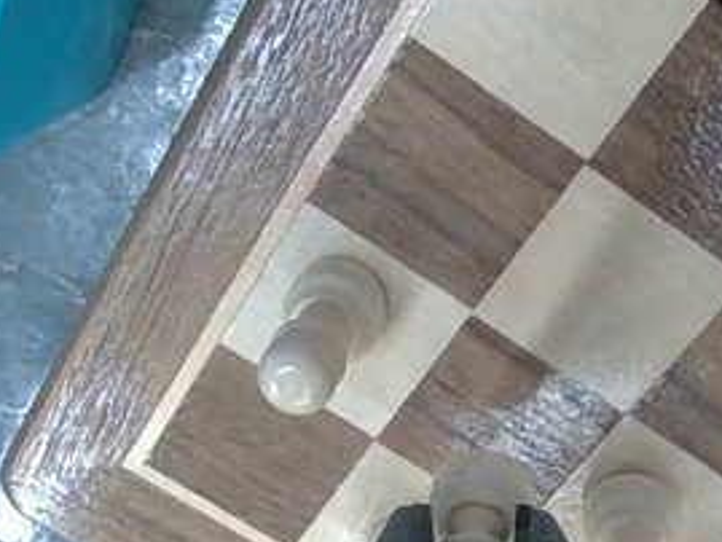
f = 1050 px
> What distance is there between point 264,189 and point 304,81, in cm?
1.8 centimeters
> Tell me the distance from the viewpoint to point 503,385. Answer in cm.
16.8 centimeters
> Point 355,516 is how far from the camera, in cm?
18.5 centimeters
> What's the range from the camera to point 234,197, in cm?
16.5 centimeters
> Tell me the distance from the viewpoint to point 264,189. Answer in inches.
6.4 inches
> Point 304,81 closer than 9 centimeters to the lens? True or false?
False
